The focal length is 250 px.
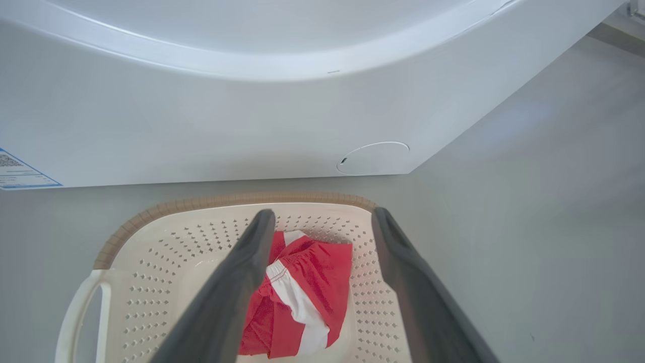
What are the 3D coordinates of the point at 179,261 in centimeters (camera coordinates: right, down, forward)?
(-17.1, 10.3, 29.4)

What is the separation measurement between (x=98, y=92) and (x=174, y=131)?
66mm

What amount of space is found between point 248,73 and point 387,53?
0.392 ft

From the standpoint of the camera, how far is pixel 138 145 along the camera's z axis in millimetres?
247

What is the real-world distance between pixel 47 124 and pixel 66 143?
31mm

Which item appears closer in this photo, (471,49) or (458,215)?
(471,49)

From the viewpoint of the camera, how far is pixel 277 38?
190 millimetres

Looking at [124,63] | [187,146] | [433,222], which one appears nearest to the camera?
[124,63]

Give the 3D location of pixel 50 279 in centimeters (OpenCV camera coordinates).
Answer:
(-33.6, 12.7, 28.3)

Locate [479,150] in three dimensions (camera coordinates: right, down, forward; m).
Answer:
(0.386, -0.062, 0.597)

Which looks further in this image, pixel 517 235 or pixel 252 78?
pixel 517 235

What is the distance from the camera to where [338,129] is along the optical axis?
0.282 meters

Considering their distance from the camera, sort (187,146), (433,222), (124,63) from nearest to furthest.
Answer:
(124,63)
(187,146)
(433,222)

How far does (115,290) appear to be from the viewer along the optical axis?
0.216 metres

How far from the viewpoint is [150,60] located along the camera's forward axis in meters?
0.180

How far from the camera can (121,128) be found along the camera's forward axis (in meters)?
0.221

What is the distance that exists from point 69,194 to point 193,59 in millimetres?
303

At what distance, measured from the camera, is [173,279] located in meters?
0.299

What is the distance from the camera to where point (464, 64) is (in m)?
0.221

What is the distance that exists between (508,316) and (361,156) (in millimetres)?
395

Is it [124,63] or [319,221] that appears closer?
[124,63]

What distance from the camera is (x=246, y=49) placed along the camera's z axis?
0.193 meters

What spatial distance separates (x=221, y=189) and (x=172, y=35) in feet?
0.766
